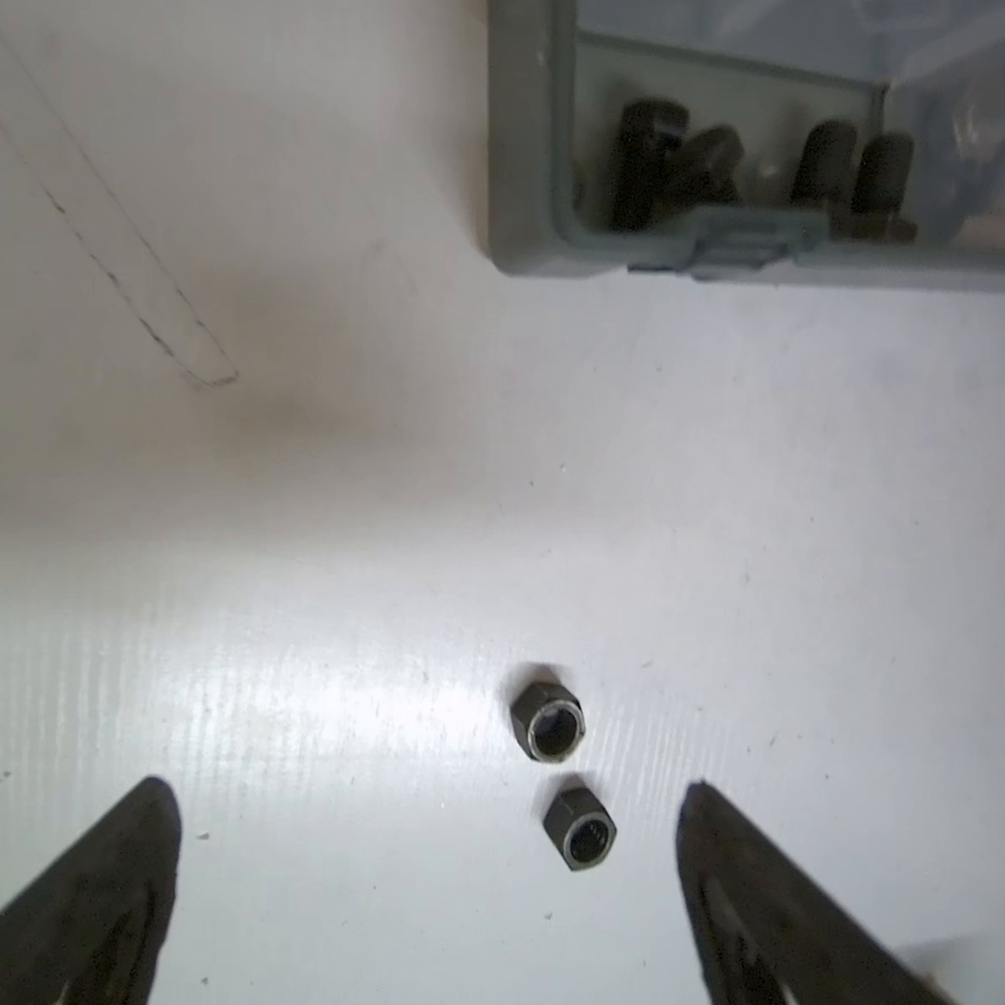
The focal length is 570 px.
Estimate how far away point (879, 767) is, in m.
0.24
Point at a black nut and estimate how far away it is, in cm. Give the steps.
Pixel: (547, 718)
Opposite edges: (520, 694), (574, 748)
Size in pixels = √((574 - 520)² + (748 - 694)²) = 76 px
Physical size ≈ 2.3 cm
Distance from the camera = focal length × physical size / size in pixels = 570 × 2.3 / 76 = 17.2 cm
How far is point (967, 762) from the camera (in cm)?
26.2
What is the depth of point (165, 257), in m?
0.14
